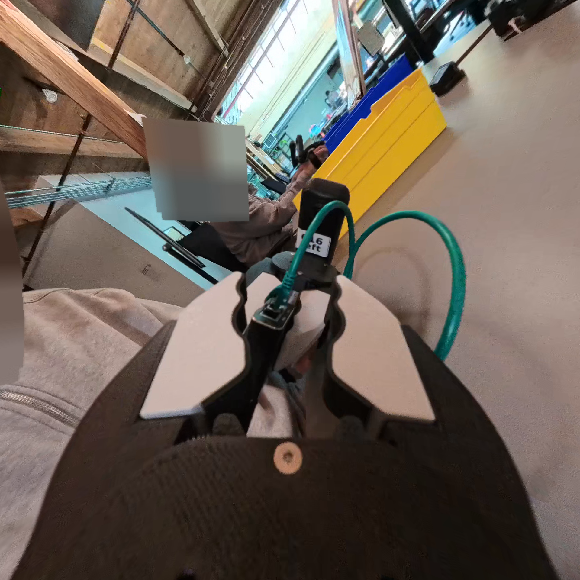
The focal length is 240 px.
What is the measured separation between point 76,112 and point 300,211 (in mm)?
4615

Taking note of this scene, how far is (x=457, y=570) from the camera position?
3.8 cm

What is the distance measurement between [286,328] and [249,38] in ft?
22.417

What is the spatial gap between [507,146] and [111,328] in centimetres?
51.3

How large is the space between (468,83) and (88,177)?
16.869ft

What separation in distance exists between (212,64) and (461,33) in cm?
445.3

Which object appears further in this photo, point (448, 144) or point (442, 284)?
point (448, 144)

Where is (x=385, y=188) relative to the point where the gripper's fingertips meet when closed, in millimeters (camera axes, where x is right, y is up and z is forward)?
(178, 181, 307)

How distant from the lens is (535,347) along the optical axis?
13.7cm

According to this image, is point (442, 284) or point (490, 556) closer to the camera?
point (490, 556)

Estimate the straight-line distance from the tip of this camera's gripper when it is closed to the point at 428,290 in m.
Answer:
0.151

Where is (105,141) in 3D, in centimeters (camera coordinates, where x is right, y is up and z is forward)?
(-297.2, 239.7, 392.8)

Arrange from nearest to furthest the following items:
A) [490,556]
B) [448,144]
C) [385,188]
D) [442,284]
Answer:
[490,556] → [442,284] → [448,144] → [385,188]

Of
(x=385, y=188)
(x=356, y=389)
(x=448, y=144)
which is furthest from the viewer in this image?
(x=385, y=188)

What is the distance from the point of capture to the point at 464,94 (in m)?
0.451

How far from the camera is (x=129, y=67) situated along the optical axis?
3.132 metres

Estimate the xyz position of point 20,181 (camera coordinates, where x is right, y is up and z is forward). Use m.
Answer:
(-3.454, 1.394, 3.114)

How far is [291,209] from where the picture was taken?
3.678 ft

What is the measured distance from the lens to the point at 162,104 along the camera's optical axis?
15.079 ft

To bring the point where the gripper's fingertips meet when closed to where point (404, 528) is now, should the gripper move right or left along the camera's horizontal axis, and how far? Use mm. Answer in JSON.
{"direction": "right", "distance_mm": 20}

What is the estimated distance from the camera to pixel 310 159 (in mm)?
1154

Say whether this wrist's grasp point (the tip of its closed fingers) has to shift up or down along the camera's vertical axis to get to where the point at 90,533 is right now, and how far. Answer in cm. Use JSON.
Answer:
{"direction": "down", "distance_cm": 4.7}

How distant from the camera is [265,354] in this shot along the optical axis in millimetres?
151

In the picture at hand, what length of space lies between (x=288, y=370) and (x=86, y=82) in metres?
2.246

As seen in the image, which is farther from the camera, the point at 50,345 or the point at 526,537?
the point at 50,345

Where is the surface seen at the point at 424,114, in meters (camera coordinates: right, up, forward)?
(0.223, 0.291, 0.403)

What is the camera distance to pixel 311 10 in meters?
4.642
